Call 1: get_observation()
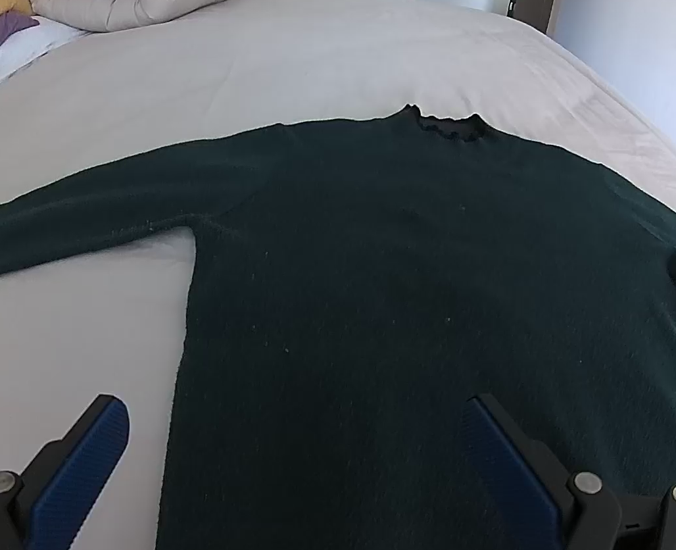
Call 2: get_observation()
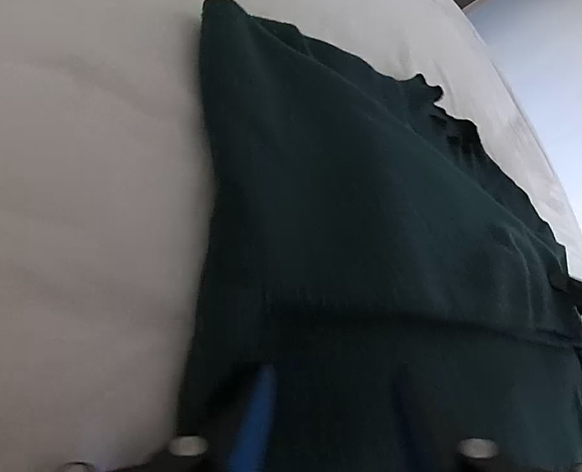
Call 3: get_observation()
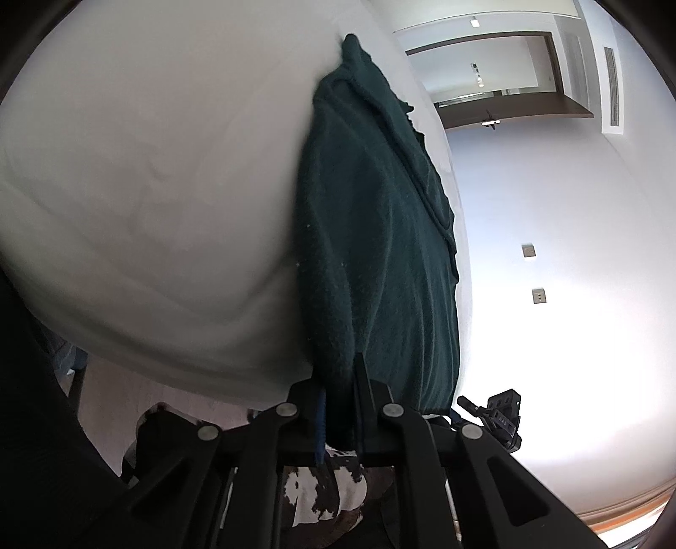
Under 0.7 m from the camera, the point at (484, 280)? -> No.
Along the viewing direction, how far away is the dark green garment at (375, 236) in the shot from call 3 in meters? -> 0.164
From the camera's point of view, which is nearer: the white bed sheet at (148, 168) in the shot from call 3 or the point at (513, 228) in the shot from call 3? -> white bed sheet at (148, 168) in the shot from call 3
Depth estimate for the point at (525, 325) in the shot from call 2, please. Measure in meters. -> 0.193
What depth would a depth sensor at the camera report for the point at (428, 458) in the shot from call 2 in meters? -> 0.067
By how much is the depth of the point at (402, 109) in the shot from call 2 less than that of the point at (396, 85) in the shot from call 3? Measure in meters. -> 0.148
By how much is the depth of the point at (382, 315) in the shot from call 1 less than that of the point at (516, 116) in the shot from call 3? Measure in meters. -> 1.028
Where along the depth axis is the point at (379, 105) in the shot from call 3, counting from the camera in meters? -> 0.211
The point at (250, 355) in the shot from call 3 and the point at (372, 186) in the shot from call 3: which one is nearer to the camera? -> point at (250, 355) in the shot from call 3
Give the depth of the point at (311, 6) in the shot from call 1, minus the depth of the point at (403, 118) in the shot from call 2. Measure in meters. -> 0.583
